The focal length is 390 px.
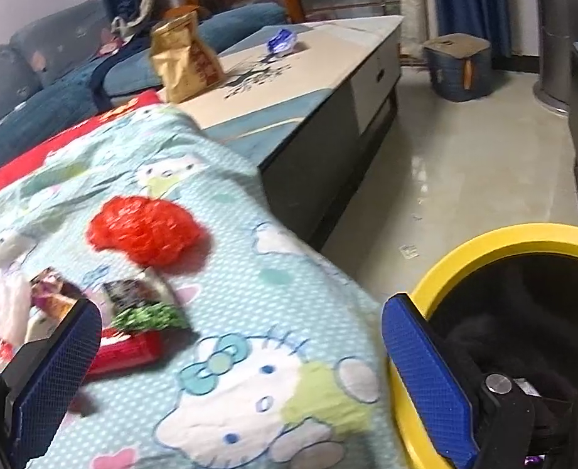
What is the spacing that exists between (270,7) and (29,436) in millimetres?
2411

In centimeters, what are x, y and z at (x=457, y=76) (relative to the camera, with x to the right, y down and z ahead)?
(76.7, -67.5, 149.8)

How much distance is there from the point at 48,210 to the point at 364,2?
2.343 meters

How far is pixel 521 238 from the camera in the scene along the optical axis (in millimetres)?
316

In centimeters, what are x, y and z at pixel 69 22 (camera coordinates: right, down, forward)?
(-170.7, -168.9, 237.5)

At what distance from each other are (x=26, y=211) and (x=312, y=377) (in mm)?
460

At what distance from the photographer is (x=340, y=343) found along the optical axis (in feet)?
0.757

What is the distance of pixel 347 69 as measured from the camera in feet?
3.234

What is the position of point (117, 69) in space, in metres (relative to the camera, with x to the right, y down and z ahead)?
(-0.942, -0.920, 1.868)

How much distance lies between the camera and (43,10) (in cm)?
239.1

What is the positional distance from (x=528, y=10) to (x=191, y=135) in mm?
1937

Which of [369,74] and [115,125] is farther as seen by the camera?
[369,74]

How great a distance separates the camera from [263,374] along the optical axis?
0.701 ft

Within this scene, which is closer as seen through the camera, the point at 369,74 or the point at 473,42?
the point at 369,74

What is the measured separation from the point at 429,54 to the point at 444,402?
1836 millimetres

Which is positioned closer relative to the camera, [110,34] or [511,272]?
[511,272]

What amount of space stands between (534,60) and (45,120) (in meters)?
2.714

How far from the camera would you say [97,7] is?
8.327 ft

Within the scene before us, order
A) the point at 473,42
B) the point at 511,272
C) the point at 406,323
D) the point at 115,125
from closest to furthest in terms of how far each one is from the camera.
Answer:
the point at 406,323 → the point at 511,272 → the point at 115,125 → the point at 473,42

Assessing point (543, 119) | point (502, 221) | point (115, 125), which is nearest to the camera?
point (115, 125)

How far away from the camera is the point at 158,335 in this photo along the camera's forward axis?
0.797 ft

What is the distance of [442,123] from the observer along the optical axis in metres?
1.472

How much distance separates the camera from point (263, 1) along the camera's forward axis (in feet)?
7.732
